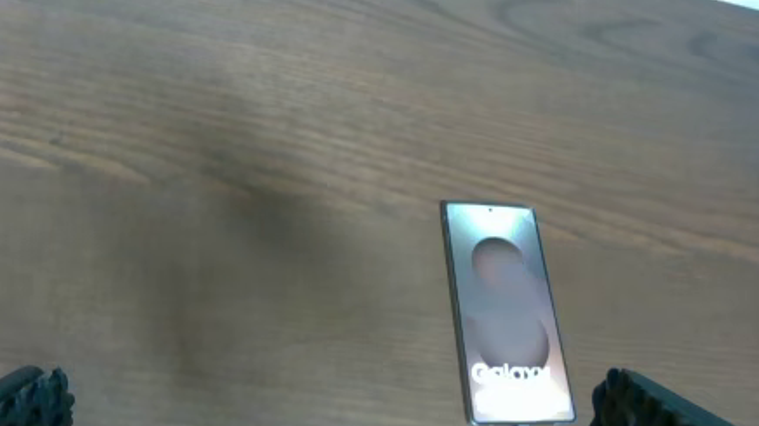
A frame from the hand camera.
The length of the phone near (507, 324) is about 0.160 m.
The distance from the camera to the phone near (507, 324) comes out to 0.402 m.
